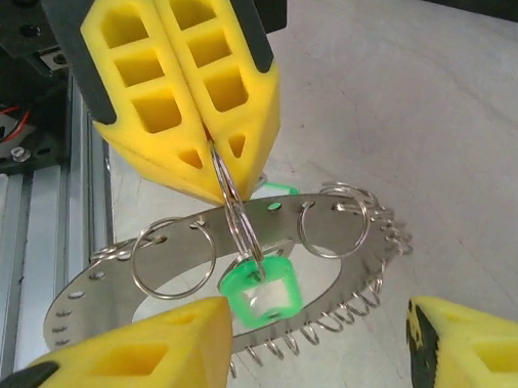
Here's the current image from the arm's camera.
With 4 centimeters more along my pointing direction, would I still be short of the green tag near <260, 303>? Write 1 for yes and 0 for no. 0
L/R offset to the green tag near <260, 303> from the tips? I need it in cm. Left: 1.6 centimeters
